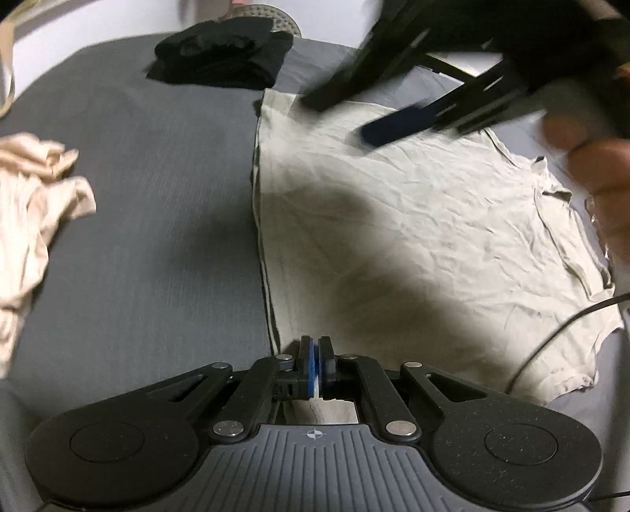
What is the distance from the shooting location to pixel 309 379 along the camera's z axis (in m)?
0.10

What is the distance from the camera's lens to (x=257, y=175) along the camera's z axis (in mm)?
222

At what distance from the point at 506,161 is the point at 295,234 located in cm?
35.7

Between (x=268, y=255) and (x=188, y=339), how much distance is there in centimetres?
7.3

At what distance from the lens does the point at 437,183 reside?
0.873 ft

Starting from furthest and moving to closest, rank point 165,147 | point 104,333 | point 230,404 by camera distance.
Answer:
point 165,147 > point 104,333 > point 230,404

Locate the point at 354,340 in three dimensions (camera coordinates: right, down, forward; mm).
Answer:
(22, 40, 170)

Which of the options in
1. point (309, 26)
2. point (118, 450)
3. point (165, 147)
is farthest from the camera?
point (309, 26)

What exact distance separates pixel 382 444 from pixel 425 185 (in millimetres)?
254

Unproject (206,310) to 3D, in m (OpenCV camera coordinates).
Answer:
(-0.066, 0.021, 0.164)

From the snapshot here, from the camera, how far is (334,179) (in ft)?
0.77

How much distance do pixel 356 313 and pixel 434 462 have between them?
0.13 m

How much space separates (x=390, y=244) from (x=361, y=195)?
50mm

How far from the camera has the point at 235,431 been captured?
5.9cm

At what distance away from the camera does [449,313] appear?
194mm

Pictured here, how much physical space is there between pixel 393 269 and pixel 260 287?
3.62 inches

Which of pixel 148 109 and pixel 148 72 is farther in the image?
pixel 148 72

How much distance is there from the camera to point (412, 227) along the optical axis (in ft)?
0.74

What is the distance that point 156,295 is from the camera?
0.16m

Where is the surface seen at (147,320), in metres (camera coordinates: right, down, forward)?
(-0.100, 0.027, 0.151)

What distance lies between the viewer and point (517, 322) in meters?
0.21

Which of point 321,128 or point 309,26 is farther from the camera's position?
point 309,26

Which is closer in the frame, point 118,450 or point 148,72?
point 118,450
